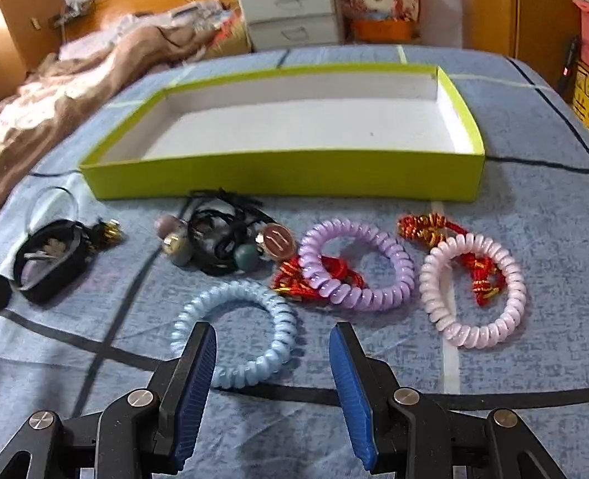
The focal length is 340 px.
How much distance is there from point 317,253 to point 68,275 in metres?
0.156

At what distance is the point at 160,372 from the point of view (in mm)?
85

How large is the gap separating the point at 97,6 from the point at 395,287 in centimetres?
246.0

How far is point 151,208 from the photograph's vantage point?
22.0cm

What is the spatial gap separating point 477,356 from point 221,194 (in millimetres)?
156

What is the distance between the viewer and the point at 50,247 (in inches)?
7.77

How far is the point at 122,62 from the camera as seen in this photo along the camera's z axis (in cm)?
75.7

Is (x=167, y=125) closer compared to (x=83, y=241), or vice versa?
(x=83, y=241)

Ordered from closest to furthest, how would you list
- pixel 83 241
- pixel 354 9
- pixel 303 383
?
1. pixel 303 383
2. pixel 83 241
3. pixel 354 9

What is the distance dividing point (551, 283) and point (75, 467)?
199 mm

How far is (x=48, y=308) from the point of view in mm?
167

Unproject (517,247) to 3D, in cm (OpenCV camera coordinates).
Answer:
(11.8, 0.3, 15.3)

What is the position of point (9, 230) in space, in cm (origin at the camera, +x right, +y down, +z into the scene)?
(-26.7, -1.0, 23.9)

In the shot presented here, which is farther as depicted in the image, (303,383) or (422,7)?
(422,7)

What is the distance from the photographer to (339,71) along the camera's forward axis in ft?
0.919

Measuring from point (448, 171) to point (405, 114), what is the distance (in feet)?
0.372

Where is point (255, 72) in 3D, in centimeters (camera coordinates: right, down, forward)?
(-3.5, -15.8, 29.6)

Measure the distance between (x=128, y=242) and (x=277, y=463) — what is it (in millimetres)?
161

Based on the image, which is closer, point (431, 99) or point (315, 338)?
point (315, 338)

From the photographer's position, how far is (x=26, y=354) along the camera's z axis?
0.142m

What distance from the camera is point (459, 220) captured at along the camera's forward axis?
173 mm

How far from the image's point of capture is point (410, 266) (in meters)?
0.151

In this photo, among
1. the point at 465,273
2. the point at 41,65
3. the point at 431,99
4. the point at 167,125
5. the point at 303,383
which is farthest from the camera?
the point at 41,65
